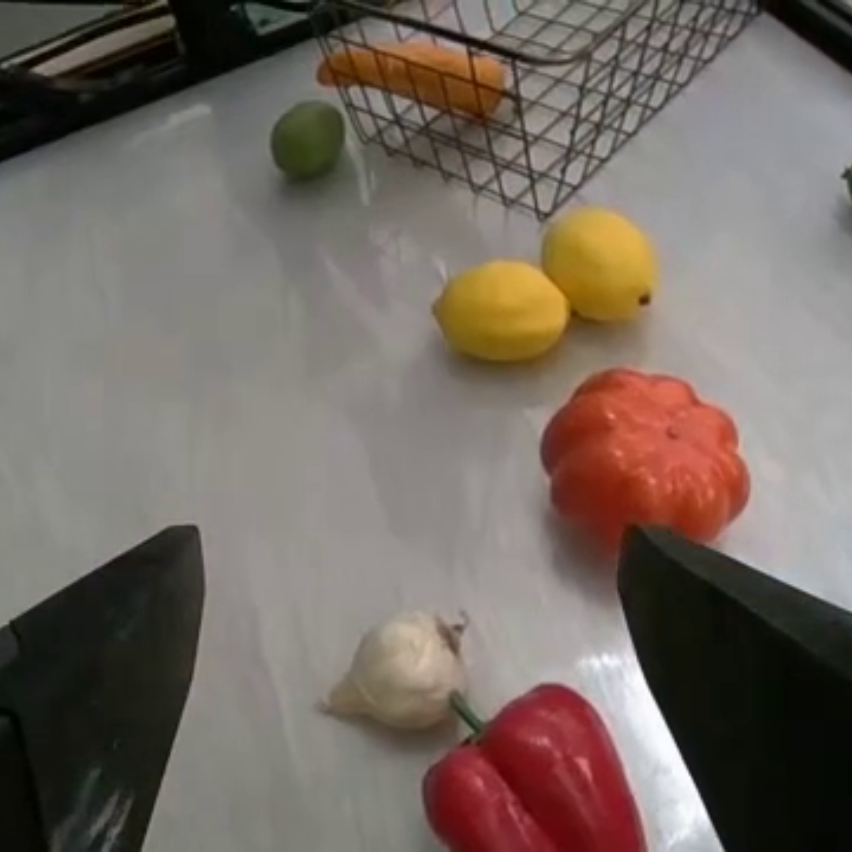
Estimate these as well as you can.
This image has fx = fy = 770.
From the camera's view, which way should the lemon at x=502, y=308 be slid if it is meant to get closer to the ribbed red tomato at x=644, y=465 sideways: right or left?
Right.
If the lemon at x=502, y=308 and the ribbed red tomato at x=644, y=465 swapped places, which way would the ribbed red tomato at x=644, y=465 have to move across the image, right or left?
Left.
Does reaching the lemon at x=502, y=308 with the camera take a longer move than reaching the long red pepper at x=528, y=794?
Yes.
If a gradient fades the image to black at its bottom edge, which of the lemon at x=502, y=308 or the ribbed red tomato at x=644, y=465 would be dimmed more?
The ribbed red tomato.
